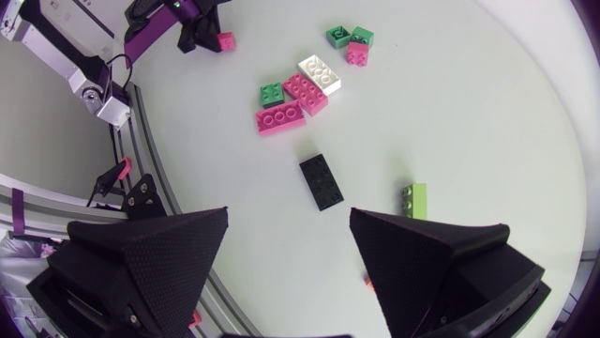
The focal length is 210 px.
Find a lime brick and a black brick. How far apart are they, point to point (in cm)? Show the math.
Lime brick: pixel (415, 199), depth ≈ 21.0 cm
Black brick: pixel (322, 181), depth ≈ 25.0 cm
Gap across the image ≈ 10.6 cm
Depth gap = 25.0 − 21.0 = 4.0 cm
Total distance = √(gap across the image² + depth gap²) = √(10.6² + 4.0²) = 11.3 cm
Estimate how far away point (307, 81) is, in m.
0.287
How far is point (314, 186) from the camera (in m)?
0.250
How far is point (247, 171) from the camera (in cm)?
29.2
